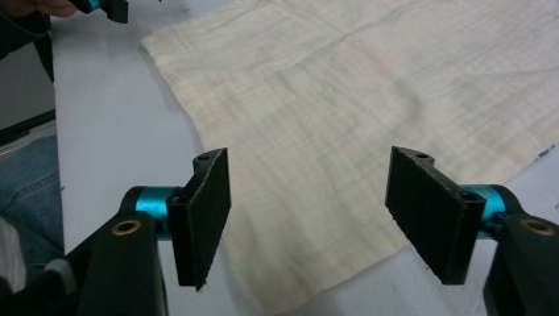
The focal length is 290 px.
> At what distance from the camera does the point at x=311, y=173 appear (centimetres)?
16.3
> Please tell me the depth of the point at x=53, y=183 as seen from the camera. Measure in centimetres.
30.4
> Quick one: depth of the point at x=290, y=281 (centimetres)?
13.1
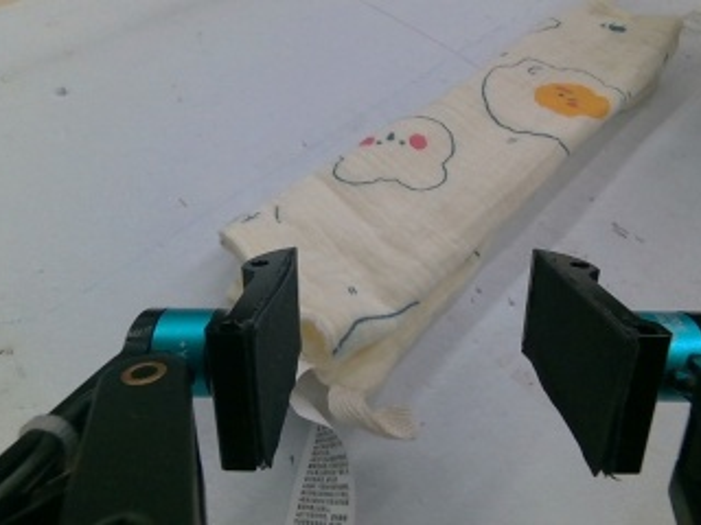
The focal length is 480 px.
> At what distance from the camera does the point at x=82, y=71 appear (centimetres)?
25.7
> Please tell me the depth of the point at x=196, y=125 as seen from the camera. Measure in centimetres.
23.9
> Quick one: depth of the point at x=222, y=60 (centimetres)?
27.2
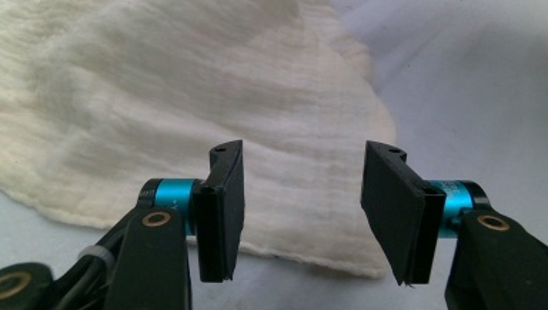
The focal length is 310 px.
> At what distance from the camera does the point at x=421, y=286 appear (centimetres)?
12.2
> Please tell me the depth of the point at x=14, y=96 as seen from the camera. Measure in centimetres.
15.4
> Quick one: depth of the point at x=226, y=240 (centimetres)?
7.4
